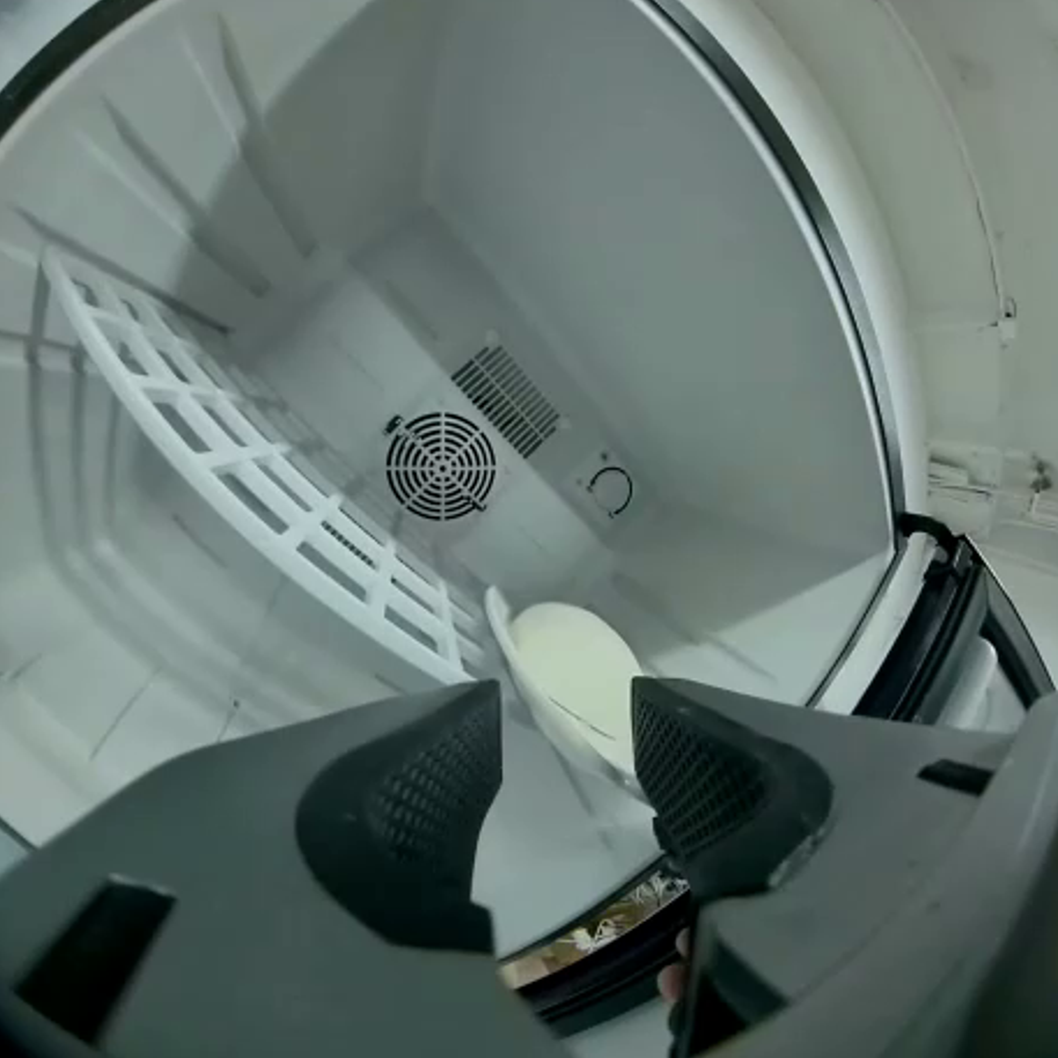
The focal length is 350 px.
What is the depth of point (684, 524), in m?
0.29
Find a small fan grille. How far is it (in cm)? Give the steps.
Pixel: (438, 464)
Endpoints: (387, 467), (496, 467)
Size in pixels = 496 - 387 = 109 px
Actual size ~ 8.0 cm
Depth = focal length * actual size / size in pixels = 350 * 8.0 / 109 = 25.7 cm
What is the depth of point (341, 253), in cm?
18.8
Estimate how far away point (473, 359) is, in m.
0.25
